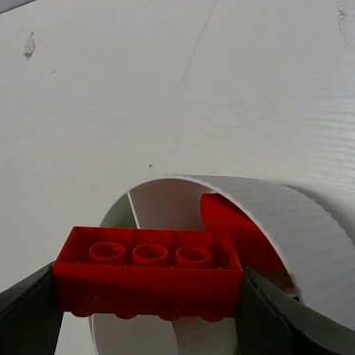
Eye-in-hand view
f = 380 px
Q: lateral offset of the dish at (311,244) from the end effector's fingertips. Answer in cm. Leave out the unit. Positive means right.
6.7
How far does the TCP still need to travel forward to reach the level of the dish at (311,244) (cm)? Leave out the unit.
1.5
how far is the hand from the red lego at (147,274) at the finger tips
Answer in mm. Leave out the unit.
22
